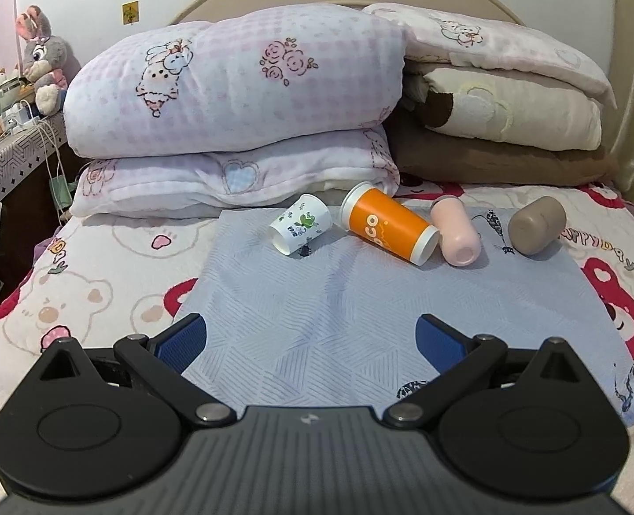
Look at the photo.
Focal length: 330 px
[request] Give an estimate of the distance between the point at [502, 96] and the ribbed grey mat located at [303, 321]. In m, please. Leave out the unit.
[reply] 0.569
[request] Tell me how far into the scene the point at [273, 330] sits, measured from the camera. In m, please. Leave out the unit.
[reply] 0.390
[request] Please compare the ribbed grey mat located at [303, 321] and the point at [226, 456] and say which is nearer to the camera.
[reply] point at [226, 456]
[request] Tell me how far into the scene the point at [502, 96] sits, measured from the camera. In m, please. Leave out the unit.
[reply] 0.525
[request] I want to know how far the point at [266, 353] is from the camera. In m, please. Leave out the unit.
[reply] 0.365
